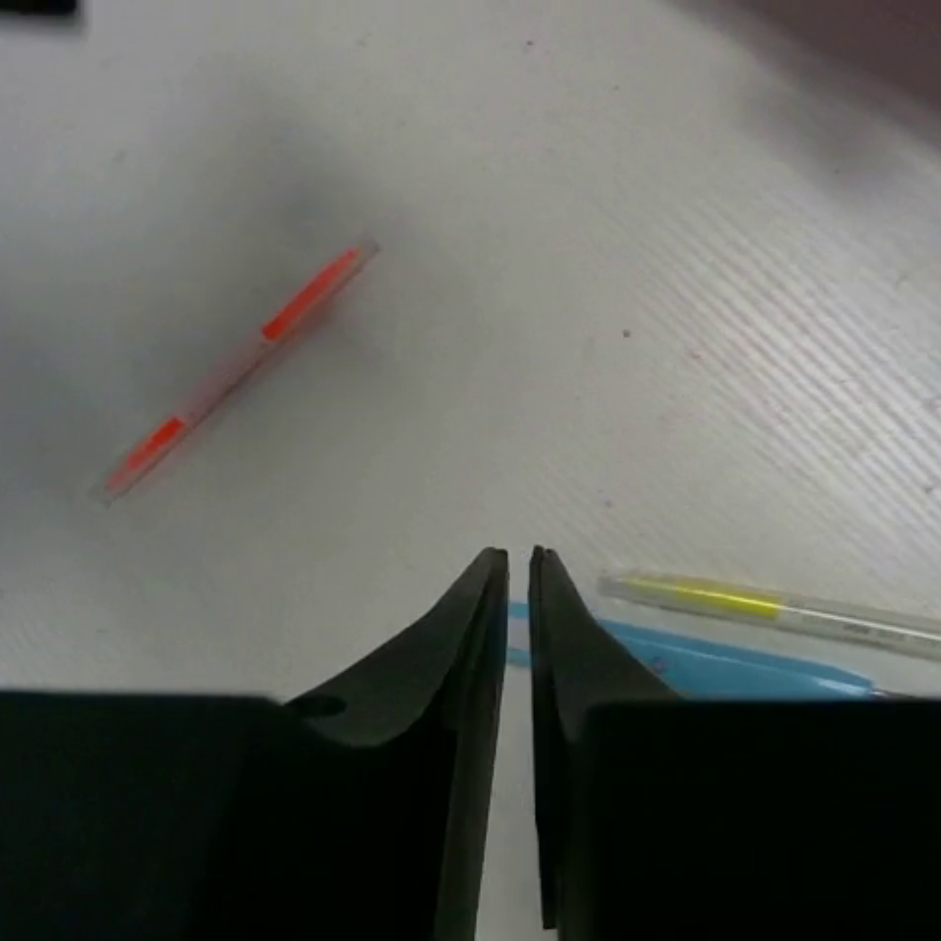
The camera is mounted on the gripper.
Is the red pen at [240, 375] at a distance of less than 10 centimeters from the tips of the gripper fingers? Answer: No.
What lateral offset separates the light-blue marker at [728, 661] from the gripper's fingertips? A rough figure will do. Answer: Approximately 6 centimeters right.
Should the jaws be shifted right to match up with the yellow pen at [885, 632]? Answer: Yes.
